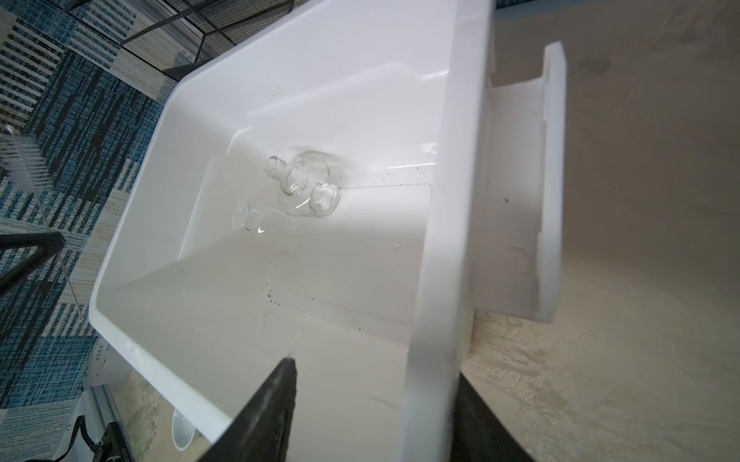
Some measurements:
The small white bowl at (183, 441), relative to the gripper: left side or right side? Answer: left
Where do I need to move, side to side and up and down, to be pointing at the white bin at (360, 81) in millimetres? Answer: 1 to the left, then 92 up
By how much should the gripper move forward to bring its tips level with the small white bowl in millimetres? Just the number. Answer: 132
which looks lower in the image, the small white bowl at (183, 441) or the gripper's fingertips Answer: the small white bowl at (183, 441)
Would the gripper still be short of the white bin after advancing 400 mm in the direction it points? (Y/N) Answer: N
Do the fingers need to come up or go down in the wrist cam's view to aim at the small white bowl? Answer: down
